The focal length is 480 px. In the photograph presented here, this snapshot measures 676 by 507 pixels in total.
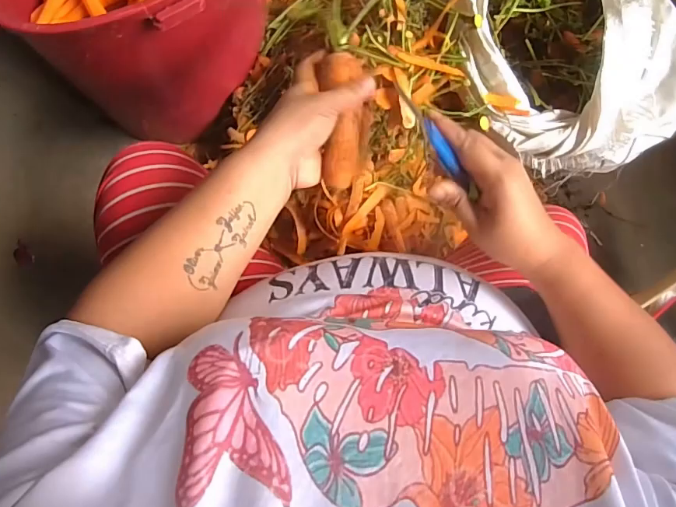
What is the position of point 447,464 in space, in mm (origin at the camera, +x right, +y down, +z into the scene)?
(55, 108, 223)

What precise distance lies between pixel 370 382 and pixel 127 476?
141 millimetres

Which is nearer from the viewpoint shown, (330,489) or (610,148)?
(330,489)

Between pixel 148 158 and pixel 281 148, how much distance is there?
0.180 meters

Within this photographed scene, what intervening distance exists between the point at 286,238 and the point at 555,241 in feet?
1.770

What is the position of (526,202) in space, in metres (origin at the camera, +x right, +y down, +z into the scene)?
(0.151, -0.039, 0.361)

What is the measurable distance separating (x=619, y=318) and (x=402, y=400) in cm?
22.6

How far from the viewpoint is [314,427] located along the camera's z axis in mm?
237

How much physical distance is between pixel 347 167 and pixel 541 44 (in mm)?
509

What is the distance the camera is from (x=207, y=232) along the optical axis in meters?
0.364

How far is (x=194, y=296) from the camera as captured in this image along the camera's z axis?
0.354 meters

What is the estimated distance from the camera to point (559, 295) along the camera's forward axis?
0.371m

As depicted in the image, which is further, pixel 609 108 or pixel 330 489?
pixel 609 108

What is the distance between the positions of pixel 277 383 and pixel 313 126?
0.223 metres

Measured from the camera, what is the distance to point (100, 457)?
0.206 meters

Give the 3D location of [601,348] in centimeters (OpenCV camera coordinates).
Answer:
(22.3, 8.4, 35.8)

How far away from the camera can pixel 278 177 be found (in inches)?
15.39

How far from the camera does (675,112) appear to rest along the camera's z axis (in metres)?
0.613

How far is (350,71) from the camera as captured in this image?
419 mm

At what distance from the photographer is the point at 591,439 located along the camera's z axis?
0.720ft
